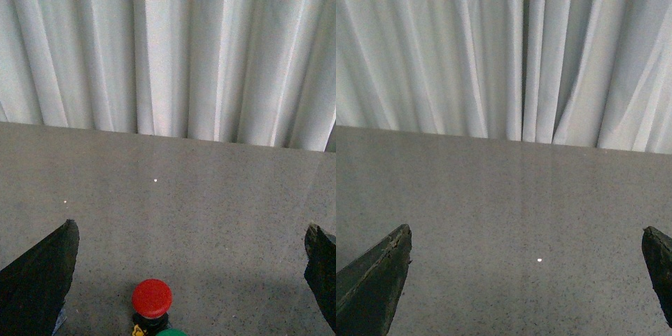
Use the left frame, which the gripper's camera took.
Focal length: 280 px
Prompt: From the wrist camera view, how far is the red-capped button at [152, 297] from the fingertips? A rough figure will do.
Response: 19 centimetres

